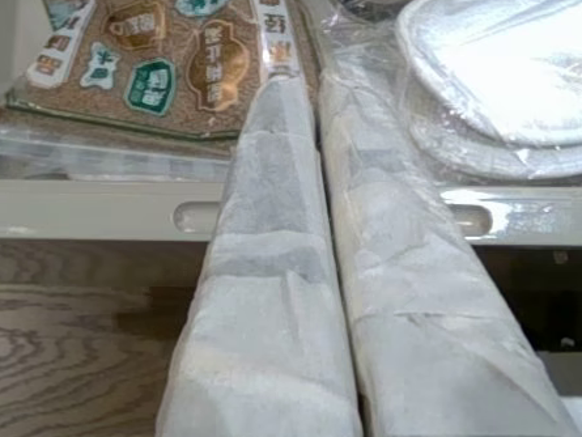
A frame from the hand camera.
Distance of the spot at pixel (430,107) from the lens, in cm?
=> 49.2 cm
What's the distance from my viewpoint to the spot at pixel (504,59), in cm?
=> 49.9 cm
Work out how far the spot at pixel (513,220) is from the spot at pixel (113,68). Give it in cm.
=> 26.4 cm
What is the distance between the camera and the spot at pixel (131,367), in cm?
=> 92.4 cm
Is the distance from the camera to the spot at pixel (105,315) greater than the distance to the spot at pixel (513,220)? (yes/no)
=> yes
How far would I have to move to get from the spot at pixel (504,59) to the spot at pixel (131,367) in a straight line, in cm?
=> 57.6 cm
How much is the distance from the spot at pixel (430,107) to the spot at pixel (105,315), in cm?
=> 54.9 cm
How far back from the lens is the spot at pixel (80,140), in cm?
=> 47.5 cm
